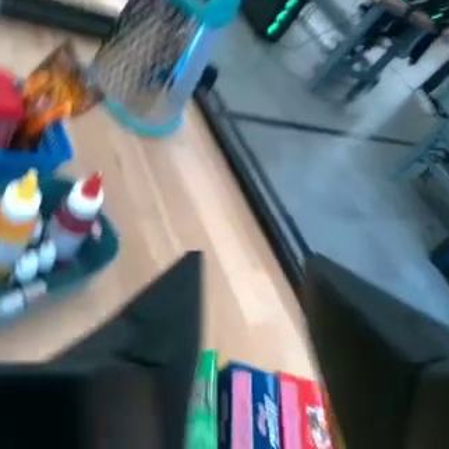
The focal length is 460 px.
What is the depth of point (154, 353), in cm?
6.1
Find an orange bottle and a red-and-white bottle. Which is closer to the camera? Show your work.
Orange bottle: pixel (14, 223), depth ≈ 34.8 cm
Red-and-white bottle: pixel (73, 219), depth ≈ 38.6 cm
Comparison: 34.8 < 38.6
Closer: orange bottle
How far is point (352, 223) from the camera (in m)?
2.541
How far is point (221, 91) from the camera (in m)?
2.724
